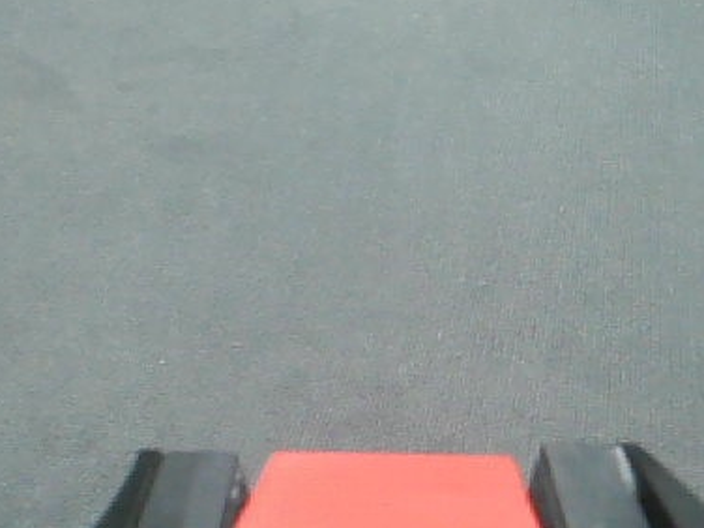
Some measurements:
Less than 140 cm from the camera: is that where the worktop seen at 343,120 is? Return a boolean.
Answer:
true
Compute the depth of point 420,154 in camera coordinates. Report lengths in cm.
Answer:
61.0 cm
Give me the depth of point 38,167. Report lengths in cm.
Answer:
60.4 cm
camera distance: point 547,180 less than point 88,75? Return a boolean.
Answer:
true
